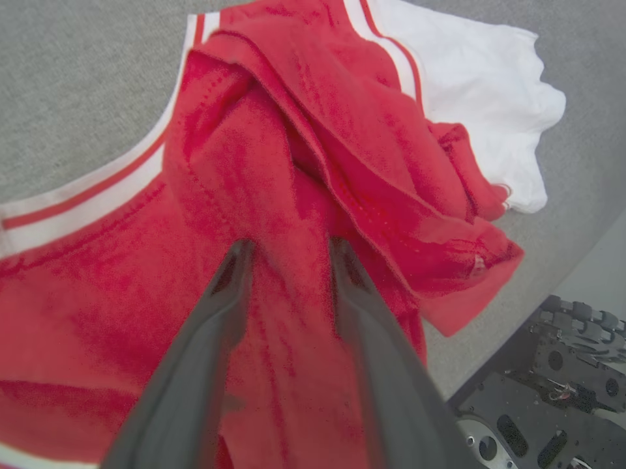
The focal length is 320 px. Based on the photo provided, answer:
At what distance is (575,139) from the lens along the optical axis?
227mm

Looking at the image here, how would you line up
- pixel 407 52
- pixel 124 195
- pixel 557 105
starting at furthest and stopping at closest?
pixel 557 105 → pixel 407 52 → pixel 124 195

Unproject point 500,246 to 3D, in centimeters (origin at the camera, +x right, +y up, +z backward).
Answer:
(8.6, -0.5, -14.8)

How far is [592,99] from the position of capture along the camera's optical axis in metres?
0.235

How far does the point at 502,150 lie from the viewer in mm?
199

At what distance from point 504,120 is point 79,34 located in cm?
24.4

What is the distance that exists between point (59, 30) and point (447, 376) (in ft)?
0.912

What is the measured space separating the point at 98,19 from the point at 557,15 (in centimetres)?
31.2

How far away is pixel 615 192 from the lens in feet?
0.785

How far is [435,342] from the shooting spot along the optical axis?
18.6cm

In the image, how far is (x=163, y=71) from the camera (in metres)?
0.155

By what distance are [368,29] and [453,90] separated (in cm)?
6.2

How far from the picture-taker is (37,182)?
0.446 feet

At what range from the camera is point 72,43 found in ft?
0.486

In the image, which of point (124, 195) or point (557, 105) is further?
point (557, 105)

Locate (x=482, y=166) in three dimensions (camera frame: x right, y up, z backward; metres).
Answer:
(0.104, 0.042, -0.195)

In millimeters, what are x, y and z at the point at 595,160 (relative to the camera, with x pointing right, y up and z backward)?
(210, 55, -233)

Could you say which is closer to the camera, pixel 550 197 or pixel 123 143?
pixel 123 143

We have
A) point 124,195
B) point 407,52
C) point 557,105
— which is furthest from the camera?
point 557,105

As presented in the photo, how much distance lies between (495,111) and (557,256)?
0.356ft

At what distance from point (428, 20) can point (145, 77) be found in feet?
0.546

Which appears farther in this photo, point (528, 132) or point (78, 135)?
point (528, 132)

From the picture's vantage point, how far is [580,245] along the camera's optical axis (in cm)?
22.4
